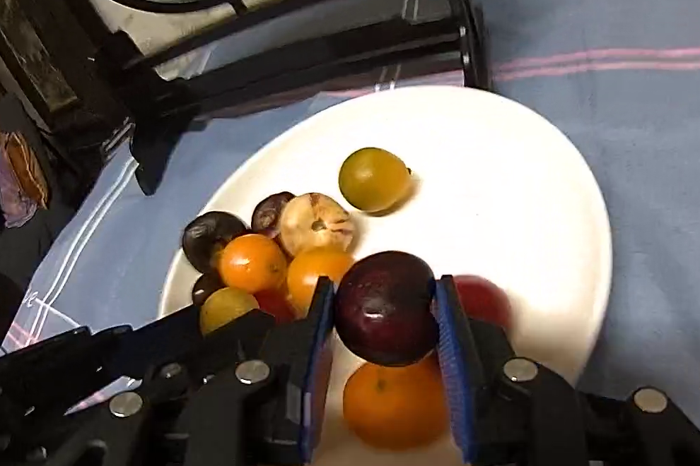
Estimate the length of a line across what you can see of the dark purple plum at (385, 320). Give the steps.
Actual size: about 3.1 cm
Edge pixels: (381, 252), (388, 367)
Apparent size = sqrt((388 - 381)^2 + (367 - 252)^2) = 115 px
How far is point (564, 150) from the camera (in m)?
0.207
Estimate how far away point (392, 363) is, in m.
0.108
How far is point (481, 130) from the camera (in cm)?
25.3
